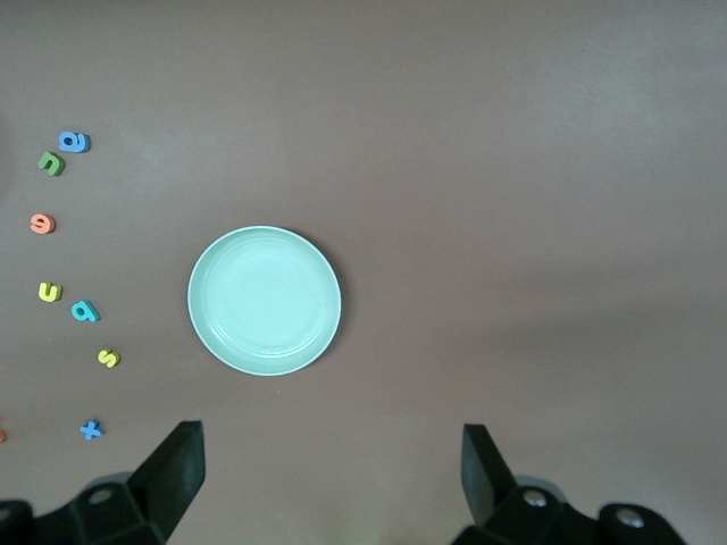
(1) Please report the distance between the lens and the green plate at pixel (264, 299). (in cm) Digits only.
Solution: 58.4
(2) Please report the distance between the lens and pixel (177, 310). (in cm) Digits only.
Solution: 59.5
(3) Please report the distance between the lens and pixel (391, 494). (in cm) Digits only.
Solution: 63.9
